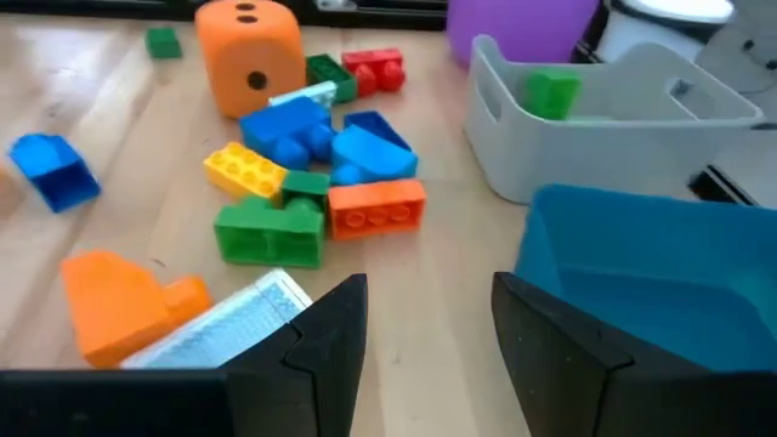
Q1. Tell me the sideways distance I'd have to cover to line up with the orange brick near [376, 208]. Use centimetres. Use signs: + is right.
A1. -2.0

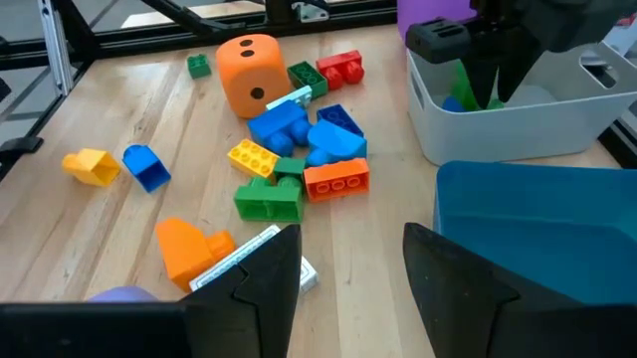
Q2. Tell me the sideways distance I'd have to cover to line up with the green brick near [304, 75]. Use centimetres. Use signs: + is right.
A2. -3.4

